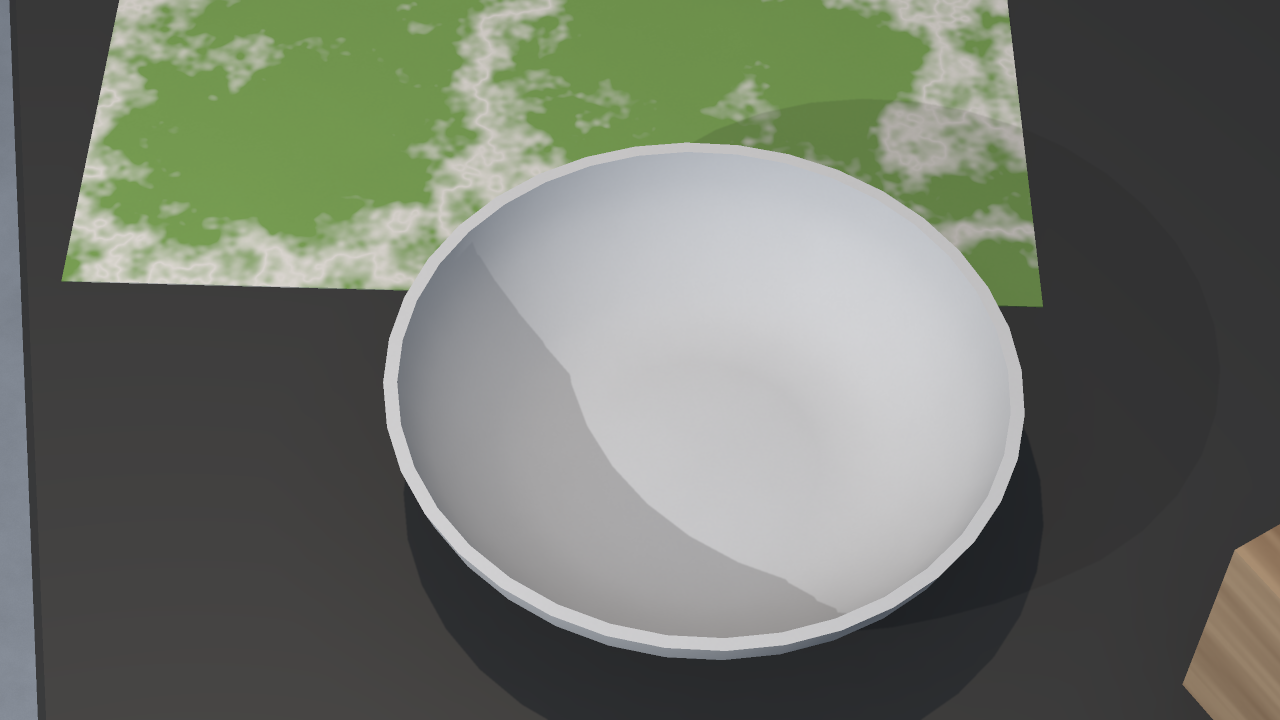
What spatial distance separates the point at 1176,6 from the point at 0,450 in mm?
1165

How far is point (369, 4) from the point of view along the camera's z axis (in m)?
0.649

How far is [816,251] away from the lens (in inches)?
22.70

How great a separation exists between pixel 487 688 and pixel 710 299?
0.114 metres

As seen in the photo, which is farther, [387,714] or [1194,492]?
[1194,492]

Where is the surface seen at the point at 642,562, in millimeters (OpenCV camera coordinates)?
(1, 44, 538)

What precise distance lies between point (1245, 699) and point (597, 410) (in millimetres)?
157

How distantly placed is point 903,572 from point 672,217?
11.0 cm

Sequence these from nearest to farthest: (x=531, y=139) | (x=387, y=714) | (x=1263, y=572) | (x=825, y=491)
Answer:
(x=1263, y=572)
(x=387, y=714)
(x=825, y=491)
(x=531, y=139)

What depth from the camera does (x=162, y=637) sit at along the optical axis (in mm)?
527

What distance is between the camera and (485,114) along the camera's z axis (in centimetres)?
62.6

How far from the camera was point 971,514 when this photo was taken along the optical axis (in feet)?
1.704

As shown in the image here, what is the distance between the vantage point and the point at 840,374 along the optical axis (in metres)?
0.569

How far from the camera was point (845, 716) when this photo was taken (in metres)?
0.520

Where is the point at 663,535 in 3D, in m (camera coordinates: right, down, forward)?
(0.005, 0.039, 0.542)

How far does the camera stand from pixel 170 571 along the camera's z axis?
21.18 inches

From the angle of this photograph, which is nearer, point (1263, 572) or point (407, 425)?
point (1263, 572)
